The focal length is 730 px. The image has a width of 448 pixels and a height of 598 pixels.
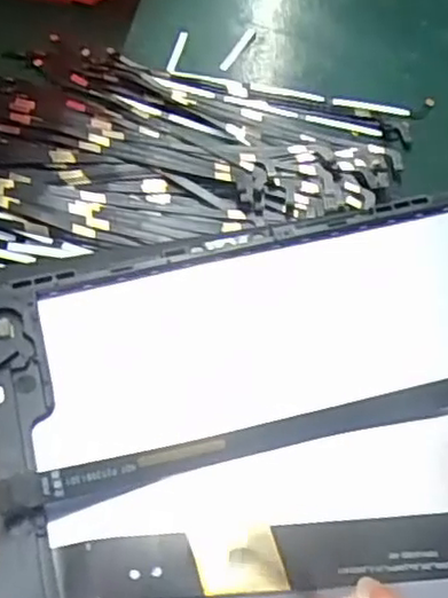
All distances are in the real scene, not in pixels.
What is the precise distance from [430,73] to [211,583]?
25.5 centimetres

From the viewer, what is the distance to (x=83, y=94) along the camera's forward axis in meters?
0.304

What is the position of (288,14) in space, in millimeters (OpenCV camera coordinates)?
(30, -133, 342)

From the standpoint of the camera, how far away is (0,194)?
26.8 cm

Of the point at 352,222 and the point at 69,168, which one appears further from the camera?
the point at 69,168

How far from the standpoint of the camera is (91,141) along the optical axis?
28.3cm

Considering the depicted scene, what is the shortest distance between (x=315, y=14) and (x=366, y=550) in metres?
0.265

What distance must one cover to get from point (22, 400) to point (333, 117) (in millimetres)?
192

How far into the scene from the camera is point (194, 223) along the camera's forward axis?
0.268m

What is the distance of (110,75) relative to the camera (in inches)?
12.31

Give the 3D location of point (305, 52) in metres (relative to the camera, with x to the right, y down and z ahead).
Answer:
(0.037, -0.111, 0.330)

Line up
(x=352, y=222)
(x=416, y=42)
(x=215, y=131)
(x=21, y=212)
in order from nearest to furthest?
(x=352, y=222) < (x=21, y=212) < (x=215, y=131) < (x=416, y=42)

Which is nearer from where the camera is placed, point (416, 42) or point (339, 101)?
point (339, 101)

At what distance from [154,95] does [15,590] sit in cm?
21.3

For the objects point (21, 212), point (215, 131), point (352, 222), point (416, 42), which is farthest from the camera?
point (416, 42)

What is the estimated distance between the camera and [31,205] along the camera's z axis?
267 millimetres

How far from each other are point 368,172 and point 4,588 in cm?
19.9

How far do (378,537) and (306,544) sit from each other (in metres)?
0.016

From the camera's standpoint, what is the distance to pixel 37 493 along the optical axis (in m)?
0.154

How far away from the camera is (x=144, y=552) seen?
6.18 inches

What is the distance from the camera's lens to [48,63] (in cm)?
31.9

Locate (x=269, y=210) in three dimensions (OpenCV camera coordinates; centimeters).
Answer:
(1.7, -3.3, 27.2)

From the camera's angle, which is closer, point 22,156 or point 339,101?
point 22,156
